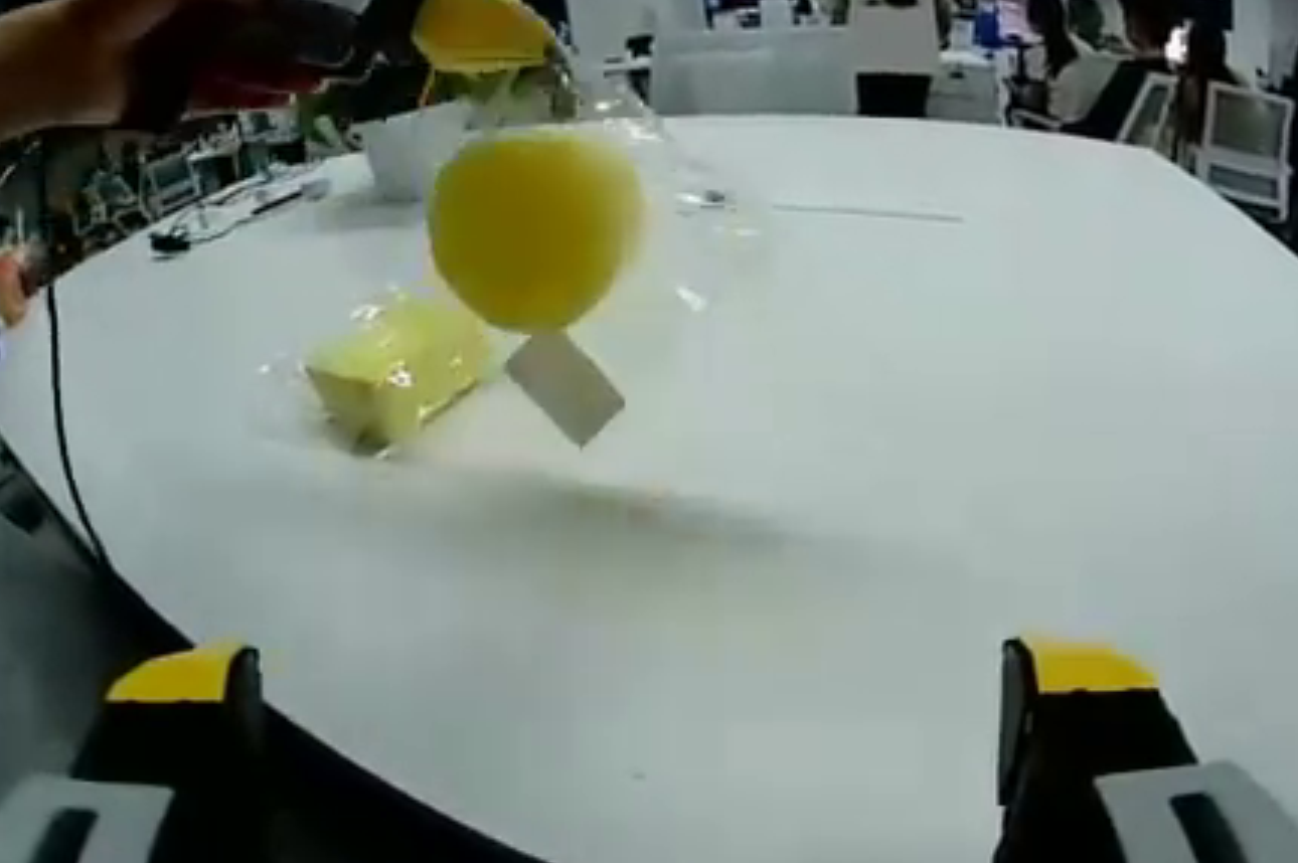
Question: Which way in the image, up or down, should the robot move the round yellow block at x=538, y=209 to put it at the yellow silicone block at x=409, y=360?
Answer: down

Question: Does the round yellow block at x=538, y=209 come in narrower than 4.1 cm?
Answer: Nope

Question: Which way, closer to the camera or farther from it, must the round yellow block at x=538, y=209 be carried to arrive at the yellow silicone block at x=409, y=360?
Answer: farther

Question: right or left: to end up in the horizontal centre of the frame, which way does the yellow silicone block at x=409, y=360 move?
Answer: right

